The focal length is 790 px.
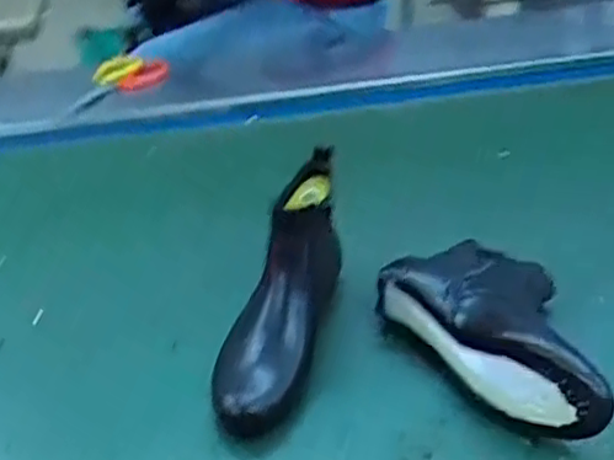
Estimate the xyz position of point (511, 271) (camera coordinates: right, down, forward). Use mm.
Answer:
(194, 39, 750)

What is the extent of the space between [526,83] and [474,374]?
65.6 centimetres

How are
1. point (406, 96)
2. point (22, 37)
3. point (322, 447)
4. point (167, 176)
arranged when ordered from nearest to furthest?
1. point (322, 447)
2. point (167, 176)
3. point (406, 96)
4. point (22, 37)

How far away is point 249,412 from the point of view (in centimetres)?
66.9

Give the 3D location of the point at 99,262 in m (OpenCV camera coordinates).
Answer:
(-0.276, 0.043, 1.042)

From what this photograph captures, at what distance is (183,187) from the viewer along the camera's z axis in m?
1.089

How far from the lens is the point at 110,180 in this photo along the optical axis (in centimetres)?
109.1

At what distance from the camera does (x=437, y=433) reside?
26.05 inches

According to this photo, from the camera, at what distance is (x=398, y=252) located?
6.157ft

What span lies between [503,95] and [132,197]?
0.606 meters

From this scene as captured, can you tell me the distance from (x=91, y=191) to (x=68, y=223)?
56 mm

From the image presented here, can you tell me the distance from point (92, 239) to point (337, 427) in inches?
20.83

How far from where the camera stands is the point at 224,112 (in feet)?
3.850

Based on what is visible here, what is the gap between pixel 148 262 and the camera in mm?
1045

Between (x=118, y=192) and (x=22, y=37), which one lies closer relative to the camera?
(x=118, y=192)

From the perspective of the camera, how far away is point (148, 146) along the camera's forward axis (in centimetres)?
108.4

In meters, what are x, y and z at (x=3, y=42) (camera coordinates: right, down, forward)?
(-0.826, -0.510, 2.126)

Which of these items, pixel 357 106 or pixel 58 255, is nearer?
pixel 58 255

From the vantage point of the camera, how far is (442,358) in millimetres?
721

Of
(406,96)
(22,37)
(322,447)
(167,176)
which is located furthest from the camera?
(22,37)

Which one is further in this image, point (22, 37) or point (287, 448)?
point (22, 37)

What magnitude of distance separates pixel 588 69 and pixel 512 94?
0.119 m

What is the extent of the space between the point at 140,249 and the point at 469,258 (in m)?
0.471
